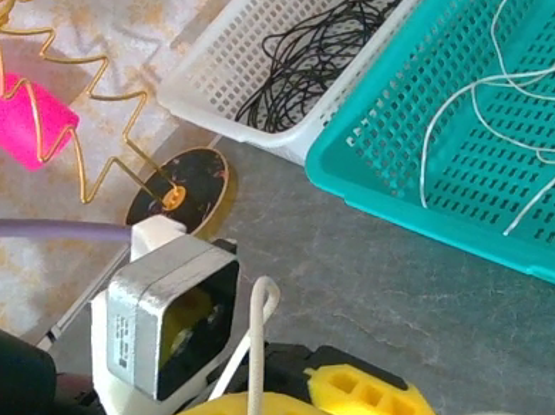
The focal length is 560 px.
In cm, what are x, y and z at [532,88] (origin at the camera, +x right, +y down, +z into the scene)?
(22.7, -10.6, 50.1)

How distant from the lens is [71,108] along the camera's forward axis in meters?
0.670

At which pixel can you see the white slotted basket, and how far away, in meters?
(239, 33), 0.685 meters

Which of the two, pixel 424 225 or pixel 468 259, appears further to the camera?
pixel 468 259

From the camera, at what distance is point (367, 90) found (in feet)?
1.505

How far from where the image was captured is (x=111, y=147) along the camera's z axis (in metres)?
0.715

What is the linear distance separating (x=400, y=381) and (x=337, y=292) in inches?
10.43

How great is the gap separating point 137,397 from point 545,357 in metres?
0.293

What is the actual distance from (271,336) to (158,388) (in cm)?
32.6

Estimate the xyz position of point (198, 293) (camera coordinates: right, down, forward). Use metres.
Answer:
(-0.025, 0.028, 0.178)

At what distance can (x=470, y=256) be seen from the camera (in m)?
0.442

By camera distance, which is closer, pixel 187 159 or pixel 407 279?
pixel 407 279

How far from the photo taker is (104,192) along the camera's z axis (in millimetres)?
733

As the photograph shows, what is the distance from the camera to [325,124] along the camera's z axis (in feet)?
1.598

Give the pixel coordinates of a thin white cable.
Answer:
(256, 353)

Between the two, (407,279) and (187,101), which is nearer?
(407,279)

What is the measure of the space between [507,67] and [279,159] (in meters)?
0.249

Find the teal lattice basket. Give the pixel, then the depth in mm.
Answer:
(396, 147), 486 mm

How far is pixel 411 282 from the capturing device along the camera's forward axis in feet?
1.494

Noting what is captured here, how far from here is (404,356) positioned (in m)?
0.422
